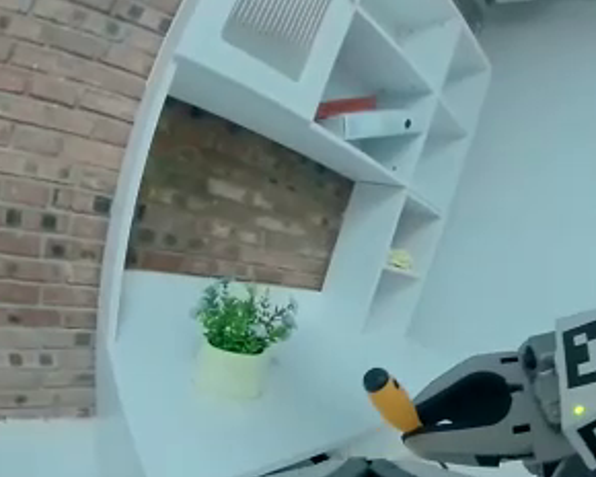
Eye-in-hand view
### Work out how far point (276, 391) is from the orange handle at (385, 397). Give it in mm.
379 millimeters.

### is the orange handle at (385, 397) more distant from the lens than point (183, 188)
No.

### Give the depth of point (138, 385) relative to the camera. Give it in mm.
430 millimeters.

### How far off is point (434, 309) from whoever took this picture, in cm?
129.4 centimeters.

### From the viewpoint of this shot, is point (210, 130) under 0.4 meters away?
No.

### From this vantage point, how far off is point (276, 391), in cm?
51.7 centimeters.

